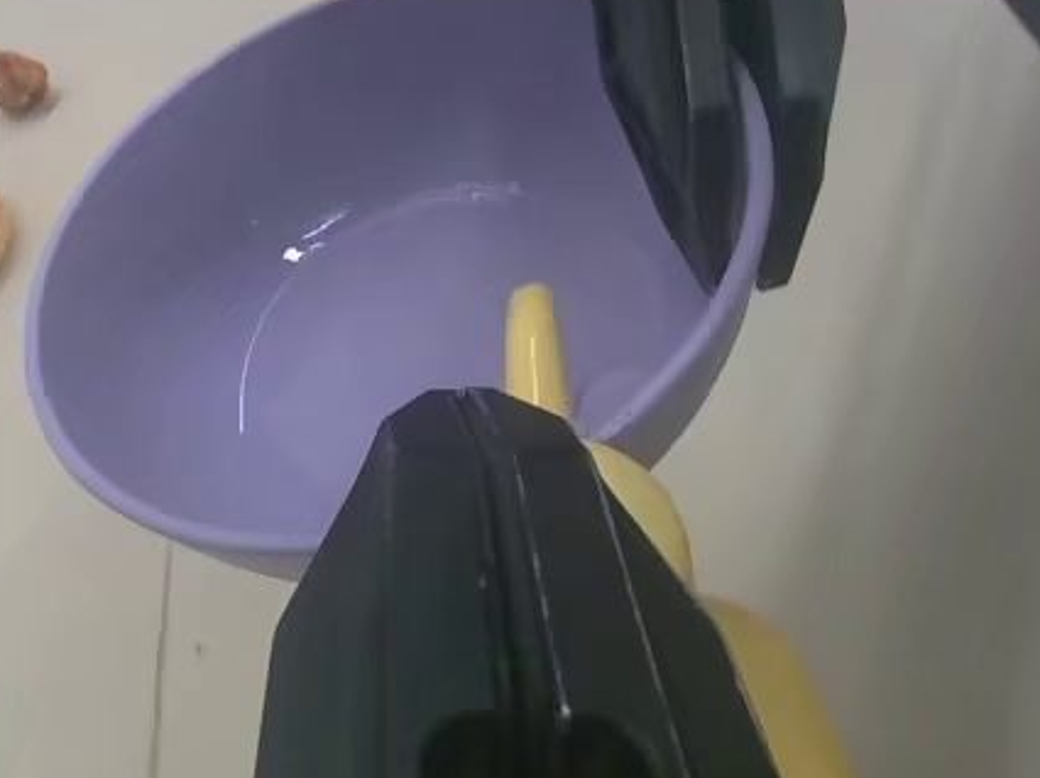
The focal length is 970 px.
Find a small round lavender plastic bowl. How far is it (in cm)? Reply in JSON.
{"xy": [351, 294], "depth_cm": 20.9}
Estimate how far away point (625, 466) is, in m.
0.100
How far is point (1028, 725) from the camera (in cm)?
23.5
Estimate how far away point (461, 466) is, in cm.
7.4
